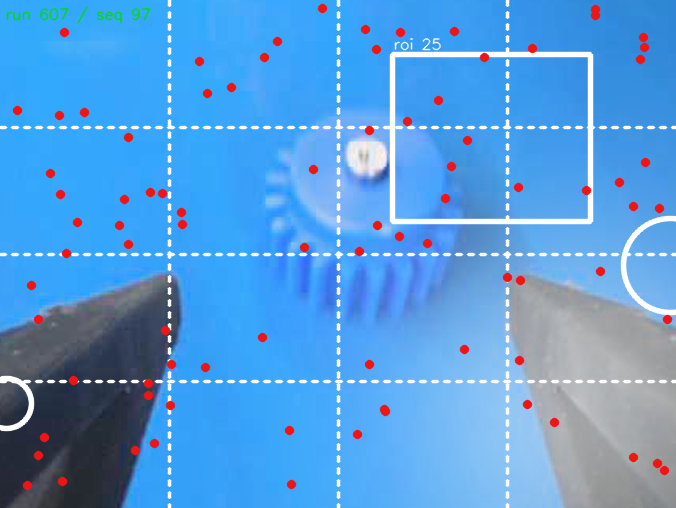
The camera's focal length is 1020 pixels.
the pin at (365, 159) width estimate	1.4 cm
